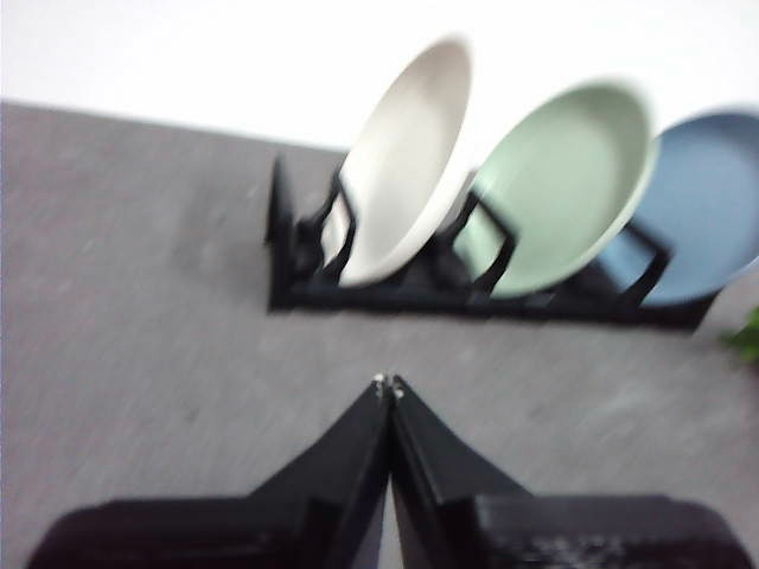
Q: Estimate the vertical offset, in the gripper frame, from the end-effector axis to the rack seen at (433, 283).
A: Down 95 millimeters.
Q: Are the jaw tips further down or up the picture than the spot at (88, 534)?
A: Up.
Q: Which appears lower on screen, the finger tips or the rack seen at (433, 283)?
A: The finger tips.
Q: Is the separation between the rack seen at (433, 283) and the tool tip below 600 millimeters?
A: Yes.
